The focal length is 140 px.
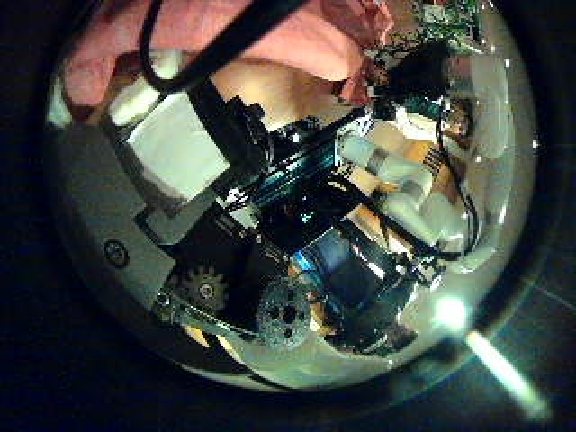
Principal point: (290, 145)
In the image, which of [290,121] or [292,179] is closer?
[290,121]

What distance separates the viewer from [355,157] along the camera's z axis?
1.383 ft

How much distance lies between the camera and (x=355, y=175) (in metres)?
2.43

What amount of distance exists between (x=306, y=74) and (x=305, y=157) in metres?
0.25

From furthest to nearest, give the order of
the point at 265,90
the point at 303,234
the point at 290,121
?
the point at 303,234 > the point at 290,121 > the point at 265,90

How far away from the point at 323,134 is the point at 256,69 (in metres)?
0.30

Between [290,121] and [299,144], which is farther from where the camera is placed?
[299,144]

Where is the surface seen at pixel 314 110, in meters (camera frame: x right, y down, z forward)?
(0.051, -0.074, 0.281)

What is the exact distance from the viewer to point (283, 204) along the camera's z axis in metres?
0.47

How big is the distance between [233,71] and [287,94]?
0.328 ft

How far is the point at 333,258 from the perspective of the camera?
593 mm

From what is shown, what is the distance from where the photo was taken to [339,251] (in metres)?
0.62

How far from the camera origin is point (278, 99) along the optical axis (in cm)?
23.0

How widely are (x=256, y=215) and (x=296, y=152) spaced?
0.25 metres

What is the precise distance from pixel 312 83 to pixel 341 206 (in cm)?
38.7

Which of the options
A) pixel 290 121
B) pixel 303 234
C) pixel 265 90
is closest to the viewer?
pixel 265 90

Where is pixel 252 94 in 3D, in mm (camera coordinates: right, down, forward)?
(-59, -81, 204)

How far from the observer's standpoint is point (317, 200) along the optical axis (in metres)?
0.40

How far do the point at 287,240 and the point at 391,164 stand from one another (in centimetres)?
39.5

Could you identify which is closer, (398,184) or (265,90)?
(265,90)

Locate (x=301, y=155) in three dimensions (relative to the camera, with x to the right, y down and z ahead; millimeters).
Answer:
(34, 30, 409)

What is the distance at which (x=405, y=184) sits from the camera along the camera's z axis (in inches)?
10.99

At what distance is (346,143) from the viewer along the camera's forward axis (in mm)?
450
